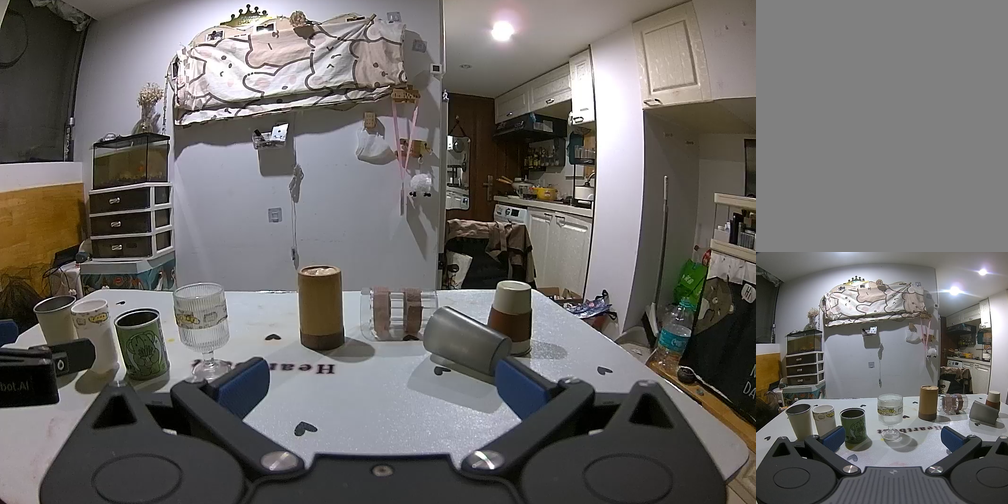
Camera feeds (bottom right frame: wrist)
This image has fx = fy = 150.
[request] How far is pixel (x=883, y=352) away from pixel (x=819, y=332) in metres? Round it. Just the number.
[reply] 0.63
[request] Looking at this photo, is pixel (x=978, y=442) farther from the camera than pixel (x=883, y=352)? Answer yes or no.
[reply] No.
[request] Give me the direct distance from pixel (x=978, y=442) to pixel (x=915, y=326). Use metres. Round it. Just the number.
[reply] 1.32
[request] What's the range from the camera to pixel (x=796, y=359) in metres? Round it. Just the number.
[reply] 1.08
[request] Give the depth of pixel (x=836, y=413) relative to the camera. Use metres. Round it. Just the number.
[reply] 0.58
